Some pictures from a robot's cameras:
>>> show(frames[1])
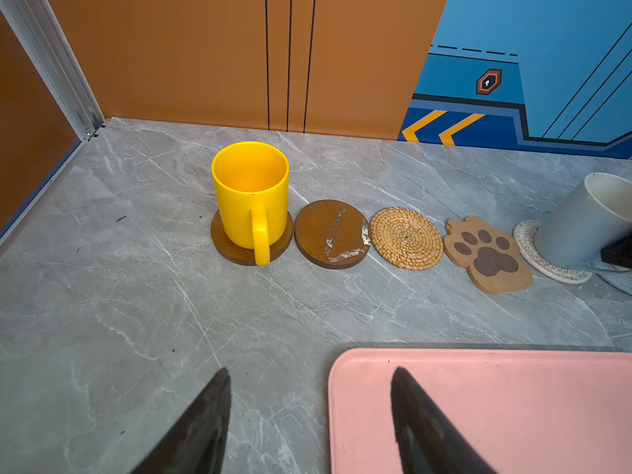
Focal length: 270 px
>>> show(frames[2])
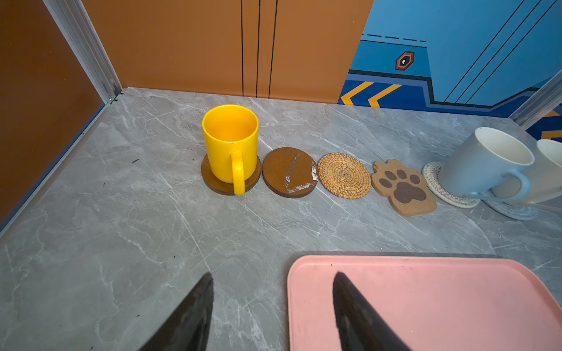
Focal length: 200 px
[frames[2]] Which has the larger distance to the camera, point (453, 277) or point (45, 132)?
point (45, 132)
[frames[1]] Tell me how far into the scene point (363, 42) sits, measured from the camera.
0.441 m
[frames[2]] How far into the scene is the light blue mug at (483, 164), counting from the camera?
0.319 m
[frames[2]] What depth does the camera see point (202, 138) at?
0.417 m
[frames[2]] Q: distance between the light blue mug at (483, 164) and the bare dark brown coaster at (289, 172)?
0.315 m
